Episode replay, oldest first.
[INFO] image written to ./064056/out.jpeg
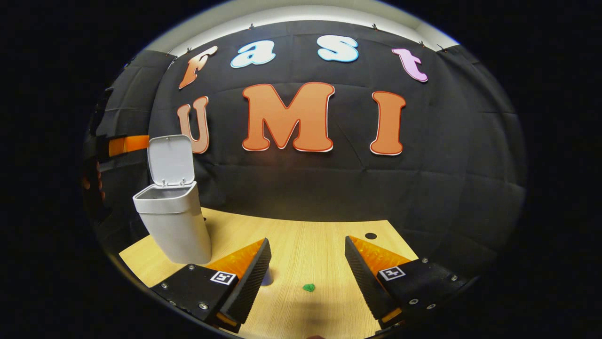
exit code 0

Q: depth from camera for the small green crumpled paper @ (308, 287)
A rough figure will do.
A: Maybe 0.30 metres.
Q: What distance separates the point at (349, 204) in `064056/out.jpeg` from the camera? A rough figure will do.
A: The camera is 0.61 metres from the point at (349, 204) in `064056/out.jpeg`.
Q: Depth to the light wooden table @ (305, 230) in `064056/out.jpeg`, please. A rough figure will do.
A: Maybe 0.60 metres.
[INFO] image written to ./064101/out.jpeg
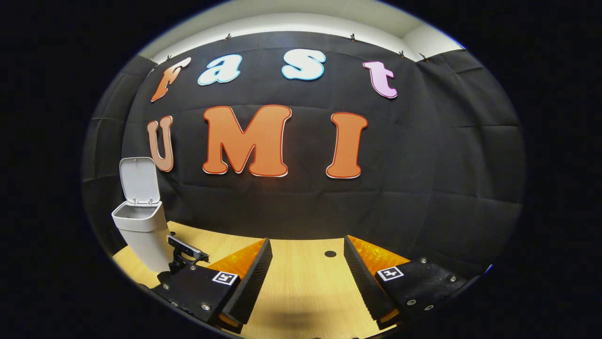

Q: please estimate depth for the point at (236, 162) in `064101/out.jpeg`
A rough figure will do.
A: It's 0.52 metres away.
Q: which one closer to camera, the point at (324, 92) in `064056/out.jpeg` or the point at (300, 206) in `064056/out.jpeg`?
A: The point at (324, 92) in `064056/out.jpeg` is closest.
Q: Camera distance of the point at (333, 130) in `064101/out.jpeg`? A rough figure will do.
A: The point at (333, 130) in `064101/out.jpeg` sits about 0.54 metres away.
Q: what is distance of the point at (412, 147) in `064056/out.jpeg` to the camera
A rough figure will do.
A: 0.50 metres.
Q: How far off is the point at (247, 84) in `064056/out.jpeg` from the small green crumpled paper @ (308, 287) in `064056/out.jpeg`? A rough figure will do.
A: Best guess: 0.83 metres.
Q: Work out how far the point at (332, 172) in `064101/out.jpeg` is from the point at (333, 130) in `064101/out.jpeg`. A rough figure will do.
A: I get 0.18 metres.
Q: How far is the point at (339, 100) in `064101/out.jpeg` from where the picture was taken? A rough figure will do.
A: 0.52 metres from the camera.
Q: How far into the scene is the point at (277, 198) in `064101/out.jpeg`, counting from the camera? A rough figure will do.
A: Looks like 0.58 metres.
